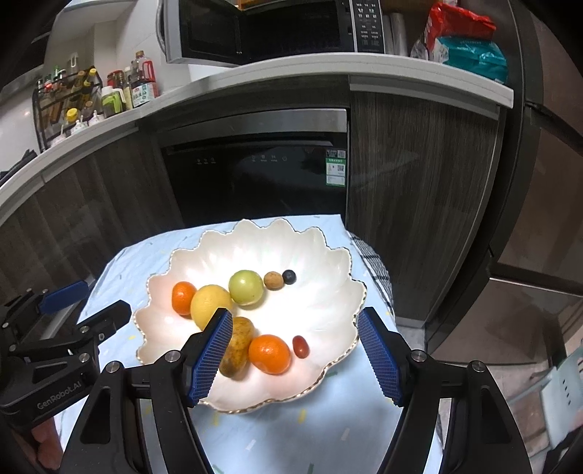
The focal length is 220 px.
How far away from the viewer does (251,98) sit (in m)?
0.406

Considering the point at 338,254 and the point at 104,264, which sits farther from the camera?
the point at 104,264

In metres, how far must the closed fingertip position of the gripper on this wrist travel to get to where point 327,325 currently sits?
0.140

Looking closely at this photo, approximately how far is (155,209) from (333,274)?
686mm

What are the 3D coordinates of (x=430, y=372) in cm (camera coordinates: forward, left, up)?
(6.1, -4.9, -4.4)

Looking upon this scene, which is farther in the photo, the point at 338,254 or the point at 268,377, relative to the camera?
the point at 338,254

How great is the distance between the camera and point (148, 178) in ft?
1.990

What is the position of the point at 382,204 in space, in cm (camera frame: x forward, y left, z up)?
(46.9, -19.6, 10.5)

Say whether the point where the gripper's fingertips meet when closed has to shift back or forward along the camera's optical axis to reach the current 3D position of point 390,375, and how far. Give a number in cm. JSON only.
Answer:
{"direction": "back", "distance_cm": 5.8}

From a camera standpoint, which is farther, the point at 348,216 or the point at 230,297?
the point at 348,216

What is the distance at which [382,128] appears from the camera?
36.3cm

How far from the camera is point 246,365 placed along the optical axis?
230 millimetres

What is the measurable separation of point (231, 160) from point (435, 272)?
0.619 metres

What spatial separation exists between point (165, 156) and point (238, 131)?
0.313 m

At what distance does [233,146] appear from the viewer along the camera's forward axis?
50.2 cm

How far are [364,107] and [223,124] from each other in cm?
32.8

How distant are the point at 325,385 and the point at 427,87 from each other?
1.611 feet

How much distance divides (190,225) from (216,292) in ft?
1.996

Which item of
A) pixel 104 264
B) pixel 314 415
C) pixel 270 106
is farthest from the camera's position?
pixel 104 264

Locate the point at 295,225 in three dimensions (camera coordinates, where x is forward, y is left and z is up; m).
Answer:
(0.443, -0.001, 0.052)

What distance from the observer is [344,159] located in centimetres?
43.3

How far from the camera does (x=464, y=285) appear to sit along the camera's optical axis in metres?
0.459

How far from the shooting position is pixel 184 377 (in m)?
0.065

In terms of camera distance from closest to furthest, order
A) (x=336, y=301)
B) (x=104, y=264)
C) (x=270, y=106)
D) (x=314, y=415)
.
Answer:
(x=314, y=415)
(x=336, y=301)
(x=270, y=106)
(x=104, y=264)

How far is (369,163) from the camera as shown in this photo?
42.1 centimetres

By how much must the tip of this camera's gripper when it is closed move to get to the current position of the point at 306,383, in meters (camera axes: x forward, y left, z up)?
(0.040, -0.009, -0.077)

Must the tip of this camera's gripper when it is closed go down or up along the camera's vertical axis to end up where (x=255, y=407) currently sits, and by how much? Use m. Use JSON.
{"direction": "down", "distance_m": 0.090}
